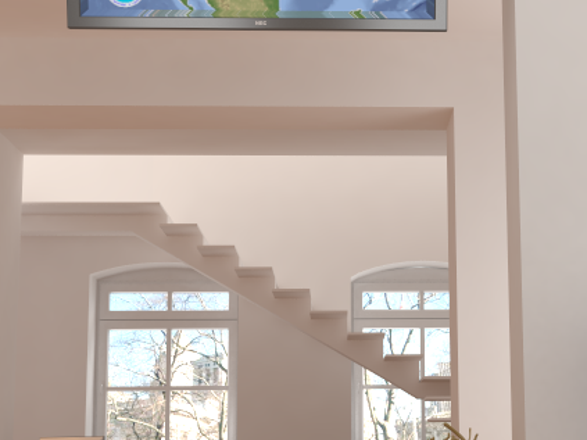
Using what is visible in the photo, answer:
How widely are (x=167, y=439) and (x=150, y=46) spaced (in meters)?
4.82

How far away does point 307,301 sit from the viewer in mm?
10211

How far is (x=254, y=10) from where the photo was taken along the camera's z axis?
4582 millimetres

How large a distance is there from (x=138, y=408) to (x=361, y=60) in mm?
6671

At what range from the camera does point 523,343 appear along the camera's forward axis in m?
4.38

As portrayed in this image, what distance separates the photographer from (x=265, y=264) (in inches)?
431

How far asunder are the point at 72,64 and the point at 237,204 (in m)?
4.00

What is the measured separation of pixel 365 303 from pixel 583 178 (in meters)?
8.55

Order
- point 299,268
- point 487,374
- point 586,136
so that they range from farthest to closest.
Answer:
point 299,268
point 487,374
point 586,136

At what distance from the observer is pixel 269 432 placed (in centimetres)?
1068

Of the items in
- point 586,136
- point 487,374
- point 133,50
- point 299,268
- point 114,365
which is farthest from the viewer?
point 114,365

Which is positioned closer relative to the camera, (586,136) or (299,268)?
(586,136)

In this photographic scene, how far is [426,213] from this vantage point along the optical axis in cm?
1100

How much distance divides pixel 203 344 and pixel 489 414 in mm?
6527

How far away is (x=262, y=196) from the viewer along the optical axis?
11.1m

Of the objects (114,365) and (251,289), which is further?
(114,365)

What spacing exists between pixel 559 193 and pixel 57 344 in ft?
23.6

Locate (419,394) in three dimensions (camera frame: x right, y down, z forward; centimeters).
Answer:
(104, 144, 1002)

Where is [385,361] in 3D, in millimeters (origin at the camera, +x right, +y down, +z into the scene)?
(755, 1167, 10085)

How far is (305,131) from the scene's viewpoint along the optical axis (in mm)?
9164

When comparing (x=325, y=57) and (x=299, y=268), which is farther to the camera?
(x=299, y=268)

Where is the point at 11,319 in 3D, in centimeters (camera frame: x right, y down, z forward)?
(-213, 76, 955)

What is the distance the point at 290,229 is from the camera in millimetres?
11016
